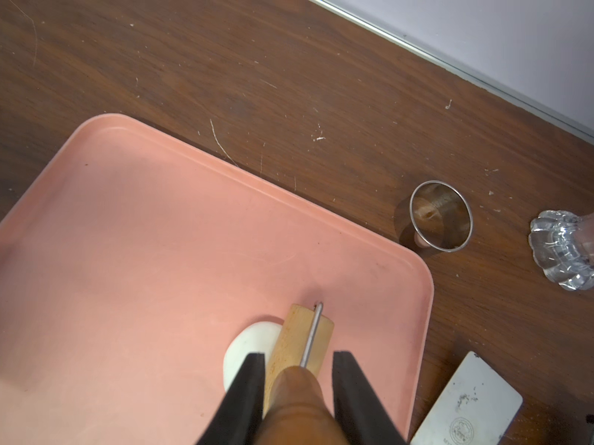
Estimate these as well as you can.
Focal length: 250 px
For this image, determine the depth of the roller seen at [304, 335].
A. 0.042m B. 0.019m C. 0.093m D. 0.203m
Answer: D.
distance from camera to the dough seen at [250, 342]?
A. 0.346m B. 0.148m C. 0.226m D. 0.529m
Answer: C.
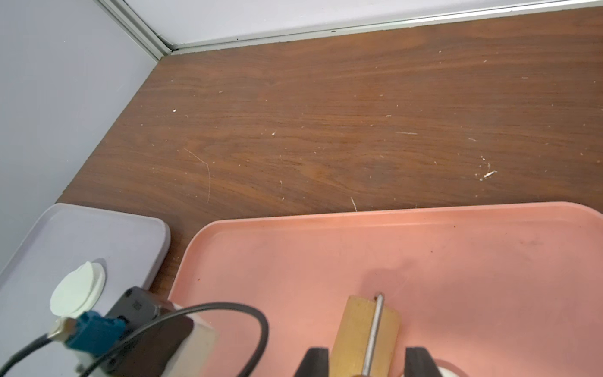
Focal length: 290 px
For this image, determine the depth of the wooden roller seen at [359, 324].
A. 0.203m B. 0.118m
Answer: A.
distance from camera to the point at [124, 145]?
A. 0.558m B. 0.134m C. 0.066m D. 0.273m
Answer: A.
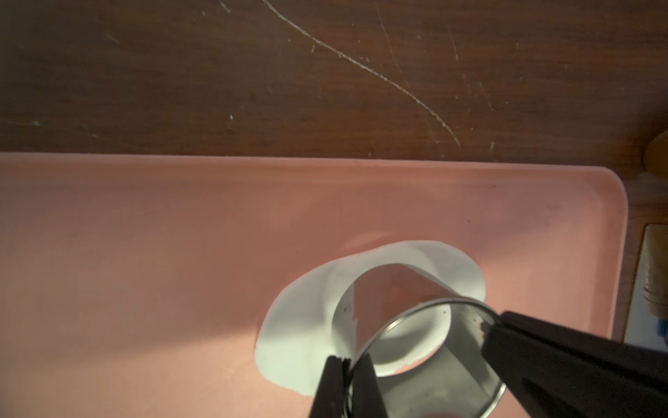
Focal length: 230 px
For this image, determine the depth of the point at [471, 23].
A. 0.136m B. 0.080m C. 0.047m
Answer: A.
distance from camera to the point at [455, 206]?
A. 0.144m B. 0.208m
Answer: A.
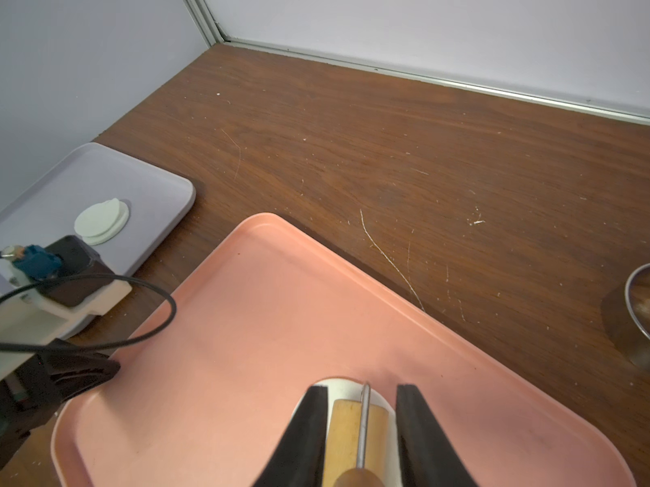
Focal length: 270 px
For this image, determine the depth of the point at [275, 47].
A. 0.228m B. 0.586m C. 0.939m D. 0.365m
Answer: B.
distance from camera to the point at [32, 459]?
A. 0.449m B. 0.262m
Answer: B.
